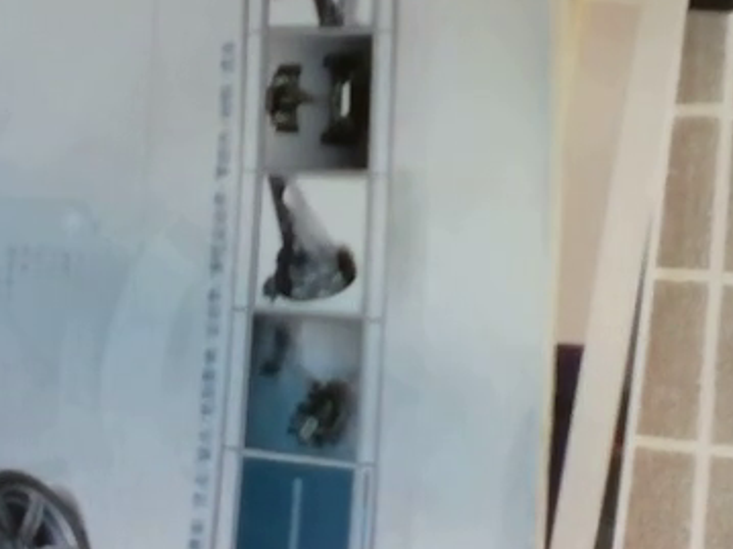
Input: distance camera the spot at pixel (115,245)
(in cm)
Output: Somewhere near 23.7 cm.
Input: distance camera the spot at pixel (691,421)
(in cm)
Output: Somewhere near 28.4 cm.
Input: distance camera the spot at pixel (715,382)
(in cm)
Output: Somewhere near 28.4 cm.
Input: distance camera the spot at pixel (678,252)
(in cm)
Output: Somewhere near 29.0 cm.
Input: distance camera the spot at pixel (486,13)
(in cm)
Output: Somewhere near 22.3 cm.
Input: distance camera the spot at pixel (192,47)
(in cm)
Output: Somewhere near 23.7 cm.
